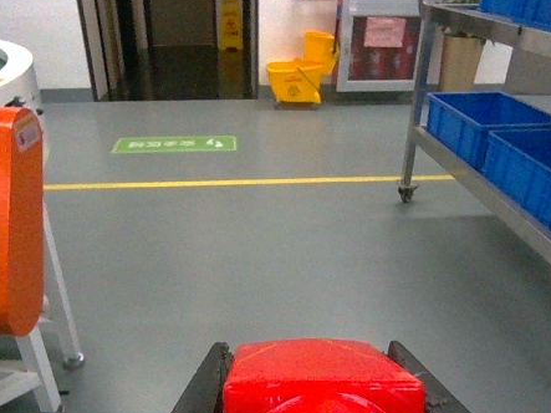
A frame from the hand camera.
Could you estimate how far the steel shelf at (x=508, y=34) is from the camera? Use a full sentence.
The depth at the steel shelf at (x=508, y=34) is 165 centimeters.

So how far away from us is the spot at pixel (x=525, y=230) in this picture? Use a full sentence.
The camera sees the spot at pixel (x=525, y=230) at a depth of 152 centimeters.

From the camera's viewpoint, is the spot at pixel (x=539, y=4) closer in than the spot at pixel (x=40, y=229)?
no

